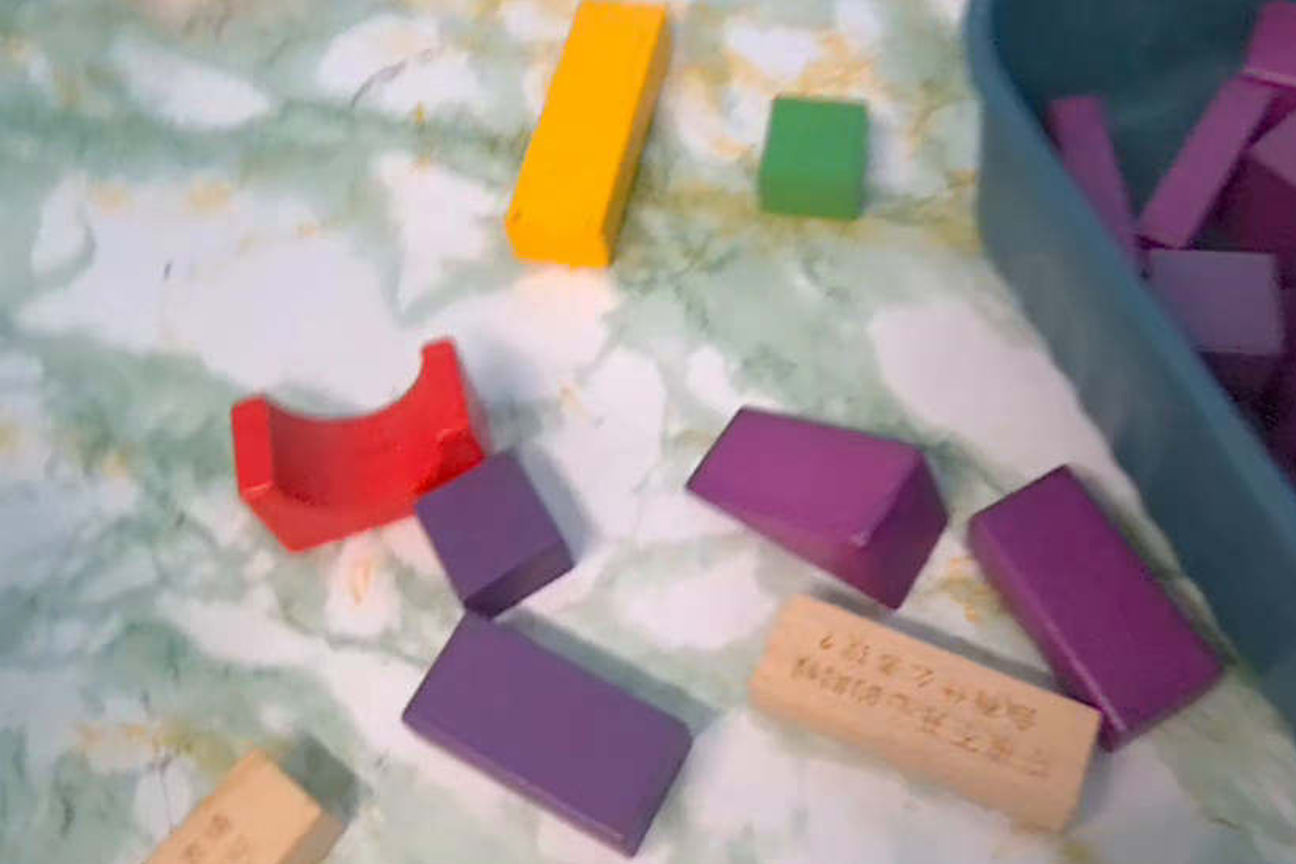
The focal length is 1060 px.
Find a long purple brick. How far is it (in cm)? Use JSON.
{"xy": [833, 491], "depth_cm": 25.4}
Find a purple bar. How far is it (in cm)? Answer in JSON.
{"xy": [1127, 655], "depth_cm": 23.8}
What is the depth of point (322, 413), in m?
0.295
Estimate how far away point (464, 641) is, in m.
0.247
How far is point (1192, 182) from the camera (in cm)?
27.5
